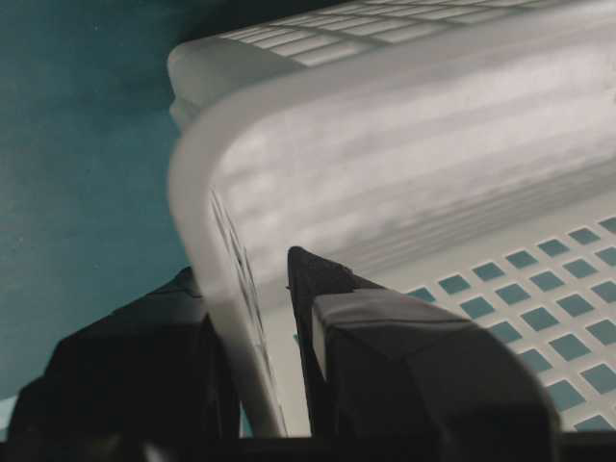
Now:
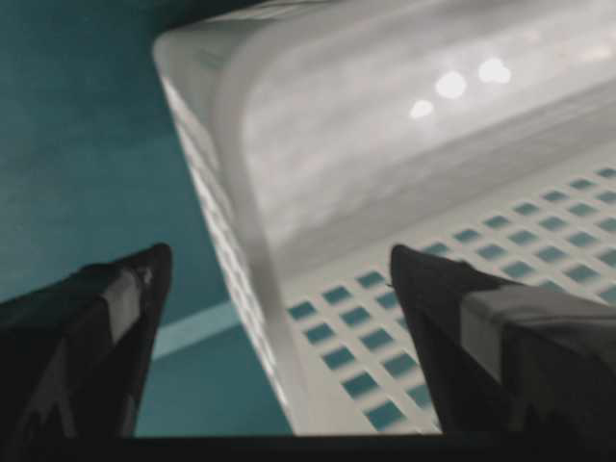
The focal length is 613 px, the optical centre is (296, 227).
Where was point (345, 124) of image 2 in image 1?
[341, 154]
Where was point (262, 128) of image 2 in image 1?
[253, 156]
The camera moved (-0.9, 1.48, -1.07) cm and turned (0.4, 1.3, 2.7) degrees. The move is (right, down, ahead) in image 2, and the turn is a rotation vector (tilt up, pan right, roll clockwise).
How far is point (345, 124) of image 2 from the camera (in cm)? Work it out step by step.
Same point in image 1: (341, 154)
Lens distortion: small
Corrected for the turn = (341, 154) rotated by (-0.4, -1.3, -2.7) degrees = (324, 157)
Shift in y = 157 - 124 = 33 px
Pixels from centre = 157 - 227 = -70 px
Depth = (focal length * move down - pixels from centre * move ahead) / shift = (613 * 1.48 - (-70) * (-1.07)) / 33 = (907.24 - 74.9) / 33 = 832.34 / 33 = 25.2 cm
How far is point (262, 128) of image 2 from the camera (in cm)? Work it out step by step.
Same point in image 1: (253, 156)
Lens distortion: small
Corrected for the turn = (253, 156) rotated by (-0.4, -1.3, -2.7) degrees = (236, 163)
Shift in y = 163 - 128 = 35 px
Pixels from centre = 163 - 227 = -64 px
Depth = (focal length * move down - pixels from centre * move ahead) / shift = (613 * 1.48 - (-64) * (-1.07)) / 35 = (907.24 - 68.48) / 35 = 838.76 / 35 = 24.0 cm
